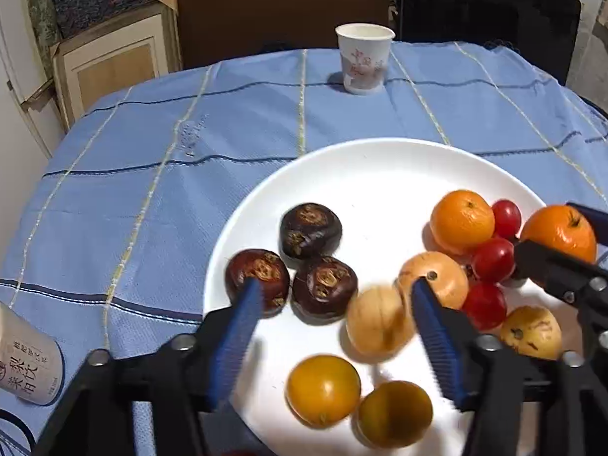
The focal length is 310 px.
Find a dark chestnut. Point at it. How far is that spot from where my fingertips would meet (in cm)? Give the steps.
Where the fingertips would meet: at (334, 287), depth ~ 13.1 cm
Dark chestnut: at (261, 264), depth ~ 17.6 cm
Ahead = object depth - fingertip depth = 17.6 - 13.1 = 4.5 cm
Right of the fingertips ~ -4.4 cm
Down from the fingertips ~ -0.1 cm
Distance = sqrt(ahead**2 + right**2 + down**2) = sqrt(4.5**2 + (-4.4)**2 + (-0.1)**2) = 6.3 cm
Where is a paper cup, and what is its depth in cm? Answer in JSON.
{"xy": [365, 44], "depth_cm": 32.2}
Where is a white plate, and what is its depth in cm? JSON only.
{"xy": [382, 186], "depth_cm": 24.7}
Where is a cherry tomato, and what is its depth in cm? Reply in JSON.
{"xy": [484, 306], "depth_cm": 15.7}
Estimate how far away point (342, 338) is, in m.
0.17
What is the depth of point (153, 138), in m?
0.33
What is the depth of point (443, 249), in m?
0.21
